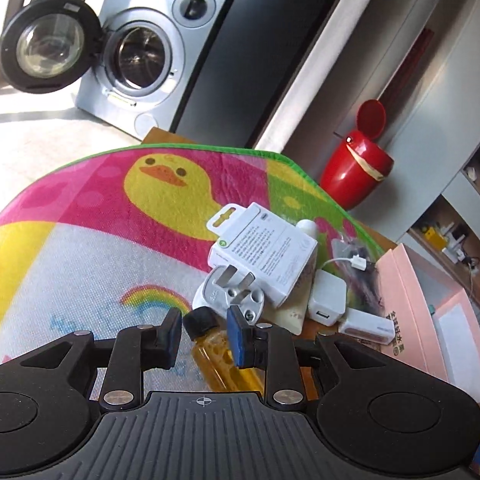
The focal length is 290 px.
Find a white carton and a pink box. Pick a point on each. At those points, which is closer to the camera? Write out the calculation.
White carton: pixel (256, 241), depth ≈ 22.6 cm
Pink box: pixel (433, 352), depth ≈ 18.1 cm
Depths: 18.1 < 22.6
Answer: pink box
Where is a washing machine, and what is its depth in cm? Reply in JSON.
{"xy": [139, 56], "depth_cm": 116.7}
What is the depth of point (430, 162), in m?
1.192
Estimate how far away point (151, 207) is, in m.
0.249
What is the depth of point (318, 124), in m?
1.195
